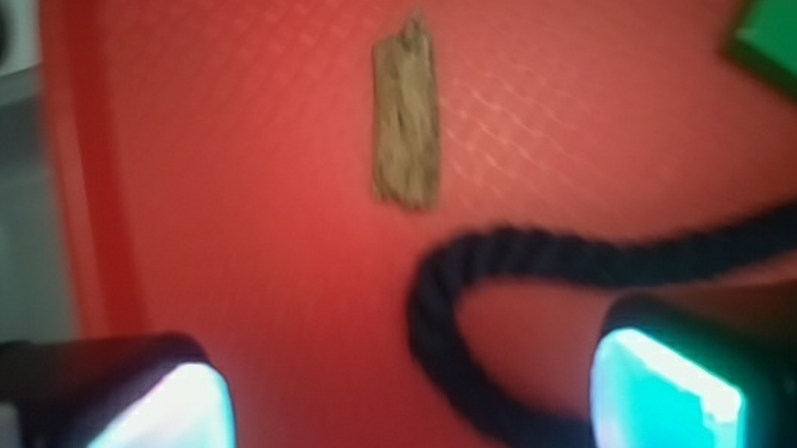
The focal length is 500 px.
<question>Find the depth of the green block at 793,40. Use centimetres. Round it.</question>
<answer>16</answer>
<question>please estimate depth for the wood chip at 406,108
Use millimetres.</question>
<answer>159</answer>
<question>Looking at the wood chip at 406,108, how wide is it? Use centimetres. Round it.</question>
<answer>2</answer>
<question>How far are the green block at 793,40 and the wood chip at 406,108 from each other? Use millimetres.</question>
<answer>130</answer>
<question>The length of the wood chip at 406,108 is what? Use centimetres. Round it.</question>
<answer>6</answer>
